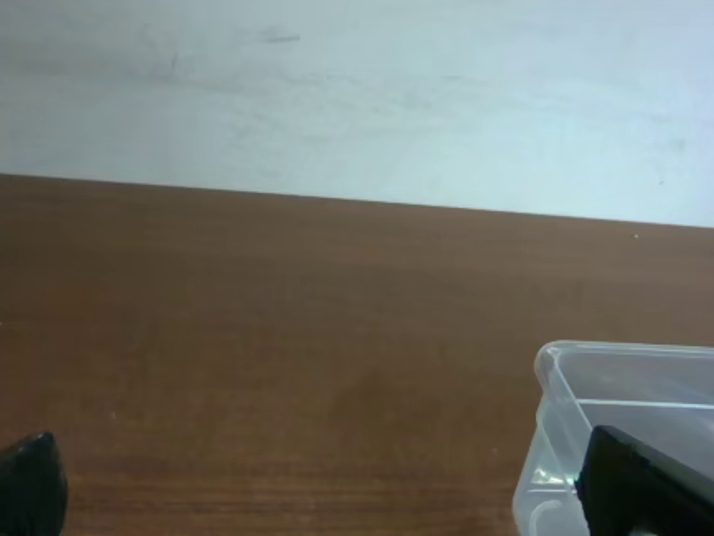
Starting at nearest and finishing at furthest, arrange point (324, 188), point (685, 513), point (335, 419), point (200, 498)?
point (685, 513)
point (200, 498)
point (335, 419)
point (324, 188)

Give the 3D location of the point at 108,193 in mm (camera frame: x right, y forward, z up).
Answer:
(-275, 576, 82)

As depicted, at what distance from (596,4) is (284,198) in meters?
0.377

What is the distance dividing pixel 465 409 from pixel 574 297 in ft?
0.647

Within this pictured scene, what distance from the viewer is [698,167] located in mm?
637

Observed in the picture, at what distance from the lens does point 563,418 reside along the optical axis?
215 millimetres

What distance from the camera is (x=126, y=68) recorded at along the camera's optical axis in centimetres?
54.6

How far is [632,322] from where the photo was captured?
18.34 inches

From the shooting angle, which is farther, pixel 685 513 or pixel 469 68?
pixel 469 68

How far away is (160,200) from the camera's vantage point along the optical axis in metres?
0.574

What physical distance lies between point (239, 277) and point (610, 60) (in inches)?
17.52

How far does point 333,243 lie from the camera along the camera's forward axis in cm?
53.2

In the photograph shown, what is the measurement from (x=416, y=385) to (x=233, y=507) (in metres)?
0.148

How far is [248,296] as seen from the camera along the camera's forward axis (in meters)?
0.435

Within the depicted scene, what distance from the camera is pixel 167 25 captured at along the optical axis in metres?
0.528

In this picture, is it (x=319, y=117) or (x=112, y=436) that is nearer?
(x=112, y=436)

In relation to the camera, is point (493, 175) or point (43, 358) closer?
point (43, 358)

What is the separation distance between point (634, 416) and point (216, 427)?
0.226 meters

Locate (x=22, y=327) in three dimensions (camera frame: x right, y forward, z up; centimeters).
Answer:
(-24.1, 37.0, -4.3)

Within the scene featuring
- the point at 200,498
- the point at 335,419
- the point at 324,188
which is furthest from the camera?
the point at 324,188

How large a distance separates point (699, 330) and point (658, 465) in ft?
1.514

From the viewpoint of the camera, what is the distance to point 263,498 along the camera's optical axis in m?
0.277

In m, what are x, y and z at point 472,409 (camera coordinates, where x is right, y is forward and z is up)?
(0.075, 0.353, -0.092)
